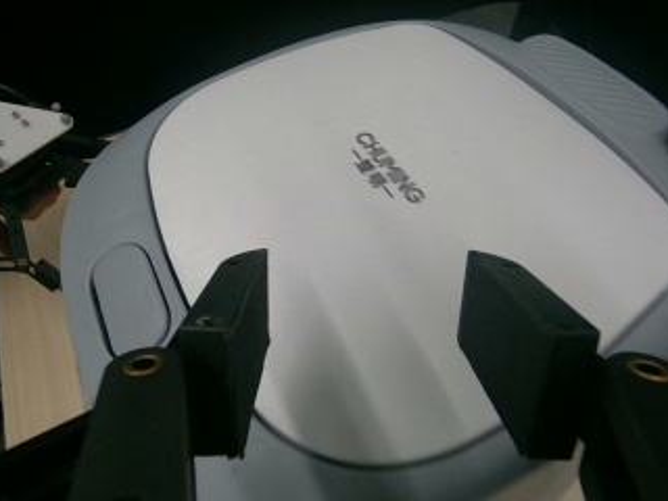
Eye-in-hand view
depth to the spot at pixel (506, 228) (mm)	148
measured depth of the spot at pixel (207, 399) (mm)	69
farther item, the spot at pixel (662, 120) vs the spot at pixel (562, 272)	spot at pixel (662, 120)
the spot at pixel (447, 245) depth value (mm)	145
